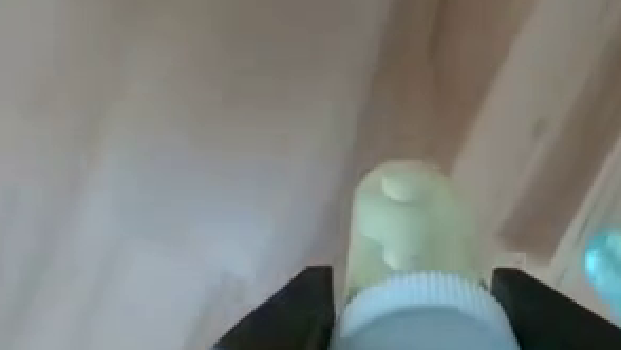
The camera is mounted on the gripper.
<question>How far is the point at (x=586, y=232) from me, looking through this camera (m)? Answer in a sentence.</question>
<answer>The estimated depth of the point at (x=586, y=232) from the camera is 0.231 m.</answer>
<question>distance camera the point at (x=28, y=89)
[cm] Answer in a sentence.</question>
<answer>The camera sees the point at (x=28, y=89) at a depth of 23.4 cm.</answer>
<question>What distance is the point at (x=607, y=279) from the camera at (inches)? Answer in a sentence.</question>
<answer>Along the camera's viewing axis, the point at (x=607, y=279) is 8.6 in out.</answer>
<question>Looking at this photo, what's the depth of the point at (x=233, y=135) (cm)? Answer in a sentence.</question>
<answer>From the viewpoint of this photo, the point at (x=233, y=135) is 23.2 cm away.</answer>
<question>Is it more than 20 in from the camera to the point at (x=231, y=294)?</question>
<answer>No</answer>
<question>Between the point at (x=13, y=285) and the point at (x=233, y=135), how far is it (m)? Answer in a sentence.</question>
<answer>As the crow flies, the point at (x=233, y=135) to the point at (x=13, y=285) is 0.097 m.</answer>
